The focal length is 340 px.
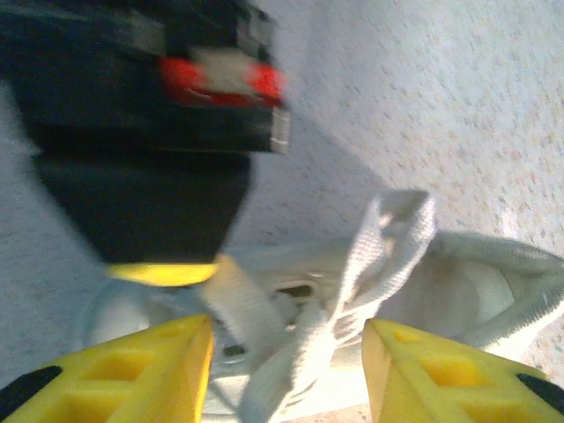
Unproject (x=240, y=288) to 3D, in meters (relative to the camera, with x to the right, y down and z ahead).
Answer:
(-0.015, 0.029, 0.126)

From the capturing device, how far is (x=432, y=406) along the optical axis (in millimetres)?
54

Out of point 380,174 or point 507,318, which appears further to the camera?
point 380,174

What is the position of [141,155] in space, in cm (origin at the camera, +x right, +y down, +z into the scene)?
(-3.6, -1.4, 8.8)

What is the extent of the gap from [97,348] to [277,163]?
205 millimetres

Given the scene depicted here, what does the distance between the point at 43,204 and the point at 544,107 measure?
1.294 feet

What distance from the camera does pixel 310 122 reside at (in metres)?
0.273

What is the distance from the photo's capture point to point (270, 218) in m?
0.245

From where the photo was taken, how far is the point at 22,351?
0.229m

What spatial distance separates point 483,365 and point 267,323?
0.079 metres

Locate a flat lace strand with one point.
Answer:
(231, 300)

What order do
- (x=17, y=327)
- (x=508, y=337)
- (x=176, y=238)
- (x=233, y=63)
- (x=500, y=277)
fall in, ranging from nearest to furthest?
(x=233, y=63) → (x=176, y=238) → (x=508, y=337) → (x=500, y=277) → (x=17, y=327)

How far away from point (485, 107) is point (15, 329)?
0.378 m

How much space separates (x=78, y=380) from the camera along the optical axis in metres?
0.060

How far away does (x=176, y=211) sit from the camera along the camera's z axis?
0.313 feet

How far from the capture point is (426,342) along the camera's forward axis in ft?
0.242

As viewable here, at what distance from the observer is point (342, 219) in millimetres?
239

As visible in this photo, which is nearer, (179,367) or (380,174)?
(179,367)
